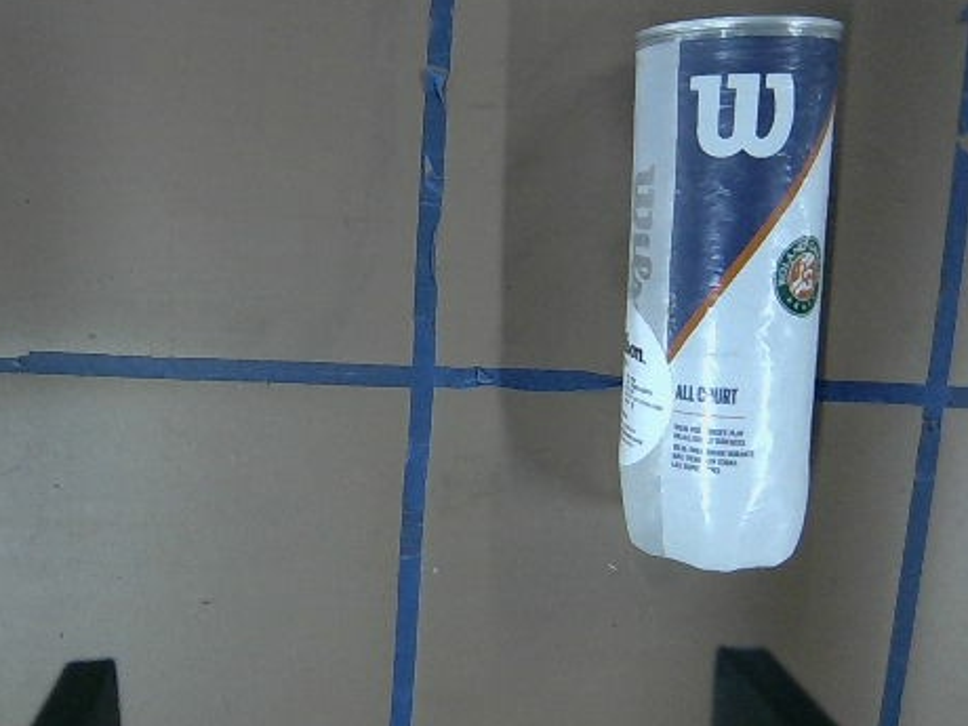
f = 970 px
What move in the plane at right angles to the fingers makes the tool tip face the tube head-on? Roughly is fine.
Shift 135 mm to the right and 50 mm up.
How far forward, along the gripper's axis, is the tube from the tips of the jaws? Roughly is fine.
About 215 mm along the axis.
